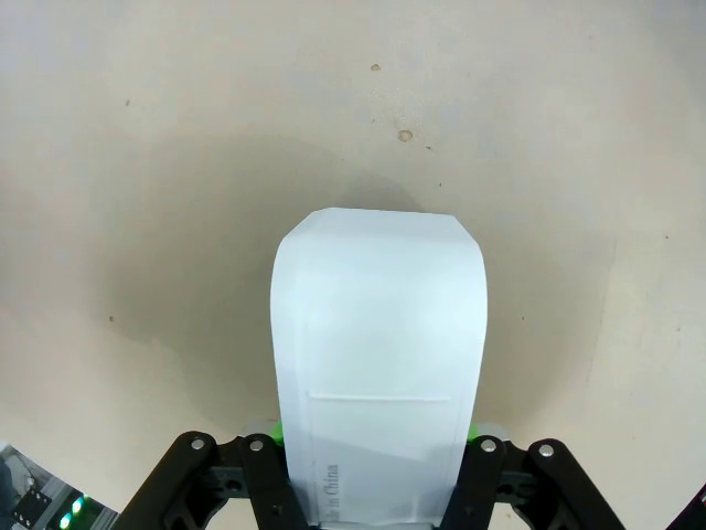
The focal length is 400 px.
In this image, the depth of the point at <105, 486> is roughly 0.220 metres.
Seen from the camera, the point at <507, 65> lies at a depth of 0.126 metres.
Looking at the point at <375, 93> and the point at <614, 458>, the one further back is the point at <614, 458>.
The point at <313, 176> appears at a camera distance of 0.144 metres.
From where the picture was taken, the point at <245, 19> is about 0.127 metres away.
In camera coordinates, the point at <366, 497> has a depth of 0.093 metres.
